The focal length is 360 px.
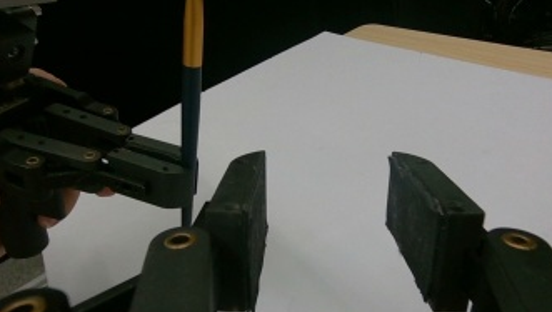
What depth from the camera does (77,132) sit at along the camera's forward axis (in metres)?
0.199

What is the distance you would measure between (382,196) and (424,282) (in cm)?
22.6

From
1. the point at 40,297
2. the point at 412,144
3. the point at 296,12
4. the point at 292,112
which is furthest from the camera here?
the point at 296,12

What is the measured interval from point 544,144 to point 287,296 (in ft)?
0.819

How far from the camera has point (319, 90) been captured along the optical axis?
0.468 m

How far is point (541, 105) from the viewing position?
0.335 metres

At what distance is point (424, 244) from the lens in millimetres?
78

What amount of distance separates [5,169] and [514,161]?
0.340 meters

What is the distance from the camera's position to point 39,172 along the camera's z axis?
16.2cm

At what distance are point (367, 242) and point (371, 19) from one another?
1436mm

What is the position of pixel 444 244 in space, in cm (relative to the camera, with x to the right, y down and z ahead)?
(3.4, 1.8, 7.1)

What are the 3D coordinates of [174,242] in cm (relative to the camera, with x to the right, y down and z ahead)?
(-1.9, 1.6, 6.8)

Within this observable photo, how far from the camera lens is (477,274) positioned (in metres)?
0.067

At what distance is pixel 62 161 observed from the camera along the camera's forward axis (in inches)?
6.70

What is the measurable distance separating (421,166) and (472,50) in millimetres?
492

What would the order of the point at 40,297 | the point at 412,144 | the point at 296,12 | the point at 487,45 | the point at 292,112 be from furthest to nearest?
the point at 296,12 → the point at 487,45 → the point at 292,112 → the point at 412,144 → the point at 40,297

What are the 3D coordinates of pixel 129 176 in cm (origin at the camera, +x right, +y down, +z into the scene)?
(-7.0, 1.0, 17.7)

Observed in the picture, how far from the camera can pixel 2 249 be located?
0.223 meters

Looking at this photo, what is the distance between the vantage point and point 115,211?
1.221 ft

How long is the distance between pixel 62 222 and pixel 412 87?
40.9 cm

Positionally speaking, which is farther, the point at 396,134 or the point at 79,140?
the point at 396,134

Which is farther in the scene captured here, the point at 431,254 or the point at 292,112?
the point at 292,112
